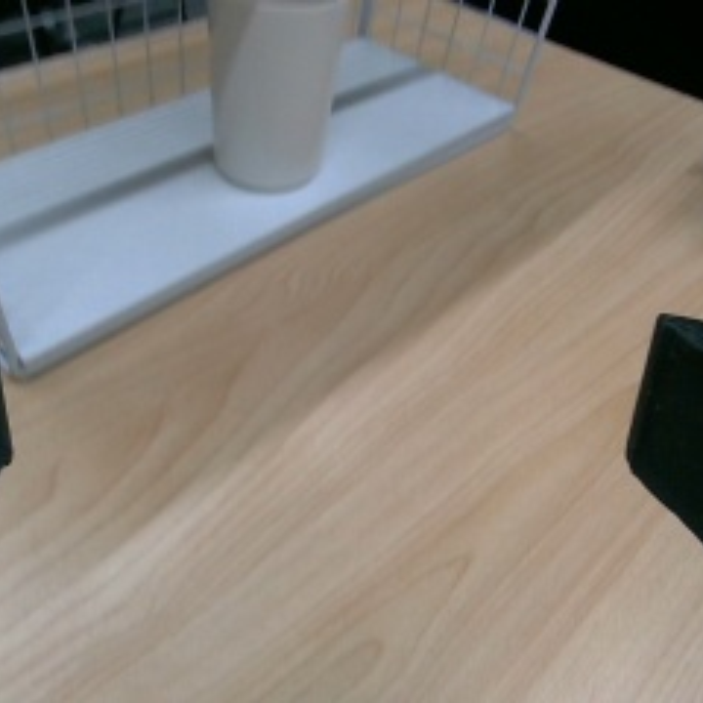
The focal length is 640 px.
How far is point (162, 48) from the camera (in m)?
0.533
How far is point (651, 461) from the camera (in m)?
0.085
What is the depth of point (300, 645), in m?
0.215
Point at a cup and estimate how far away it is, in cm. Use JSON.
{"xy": [273, 89], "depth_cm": 31.7}
